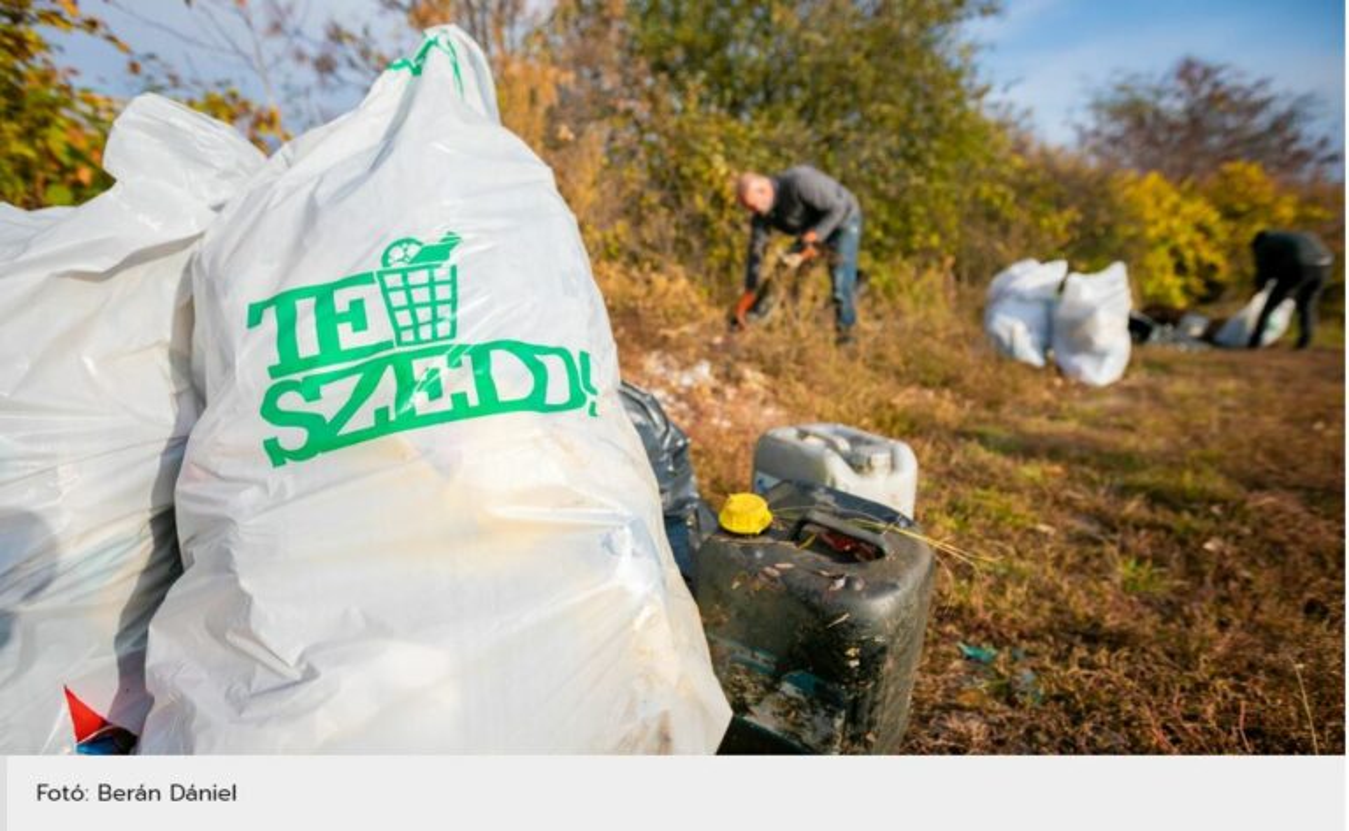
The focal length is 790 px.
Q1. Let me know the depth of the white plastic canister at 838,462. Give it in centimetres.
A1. Estimated at 130.0cm.

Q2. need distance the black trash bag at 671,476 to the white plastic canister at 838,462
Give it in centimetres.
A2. That's roughly 27.7cm.

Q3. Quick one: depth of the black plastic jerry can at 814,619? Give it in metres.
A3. Roughly 0.913m.

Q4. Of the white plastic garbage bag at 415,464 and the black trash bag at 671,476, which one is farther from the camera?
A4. The black trash bag, it's more distant.

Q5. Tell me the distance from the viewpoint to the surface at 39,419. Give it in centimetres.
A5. Close to 85.3cm.

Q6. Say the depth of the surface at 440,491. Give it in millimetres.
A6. I'd estimate 763mm.

